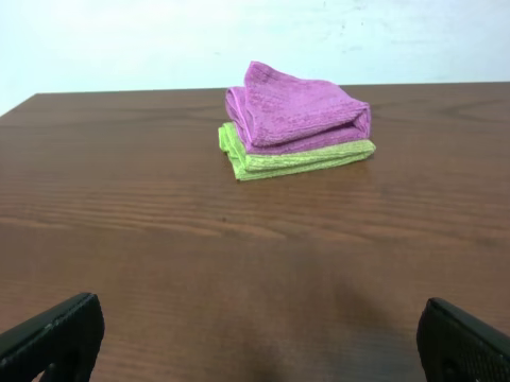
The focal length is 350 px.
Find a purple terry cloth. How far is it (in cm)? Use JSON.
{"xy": [295, 116], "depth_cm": 36.8}
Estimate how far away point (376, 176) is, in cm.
37.7
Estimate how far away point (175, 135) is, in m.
0.49
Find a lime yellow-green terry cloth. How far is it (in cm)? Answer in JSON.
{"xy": [256, 166], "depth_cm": 37.0}
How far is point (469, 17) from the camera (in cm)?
51.5
